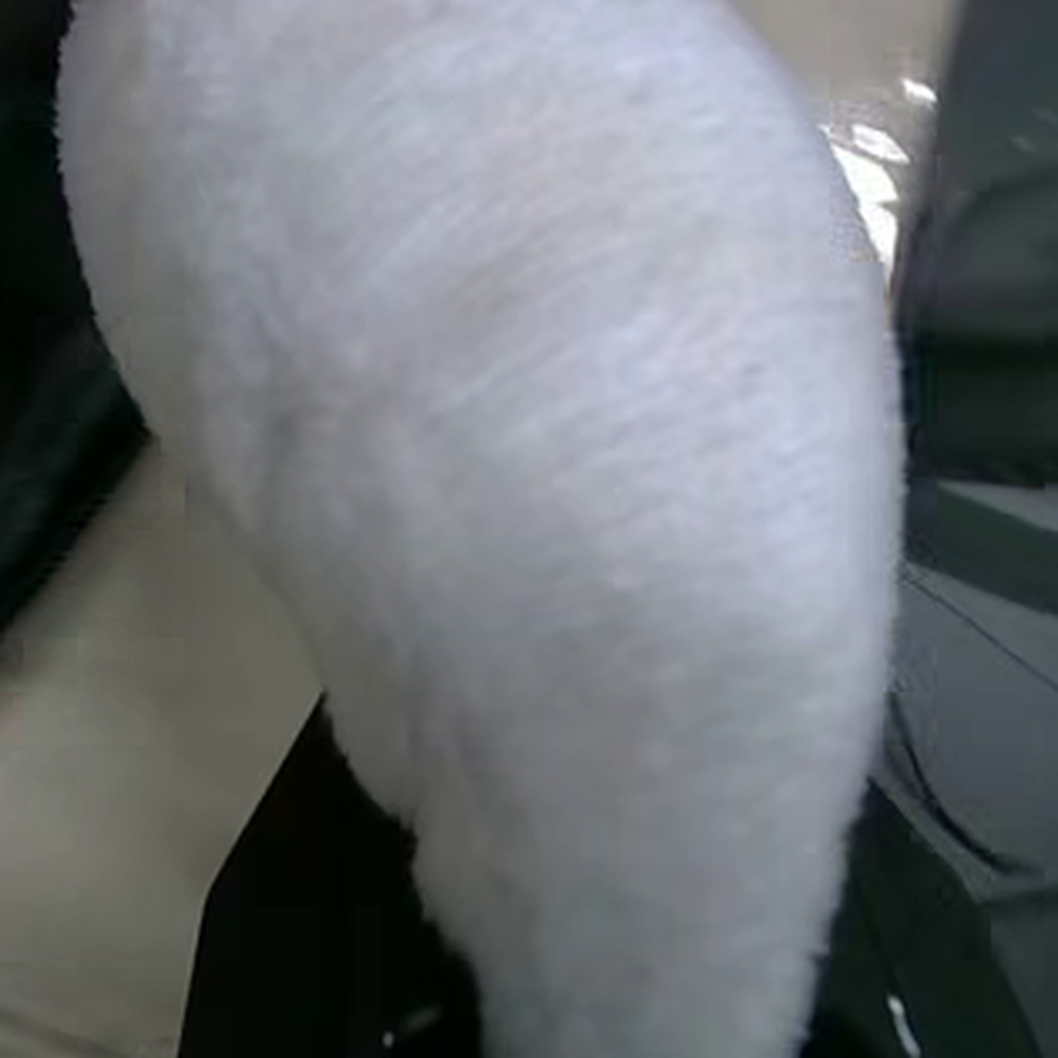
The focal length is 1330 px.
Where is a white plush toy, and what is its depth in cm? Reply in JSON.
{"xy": [485, 277], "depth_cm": 5.6}
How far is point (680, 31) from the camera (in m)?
0.063
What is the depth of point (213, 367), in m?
0.065
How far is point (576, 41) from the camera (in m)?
0.060
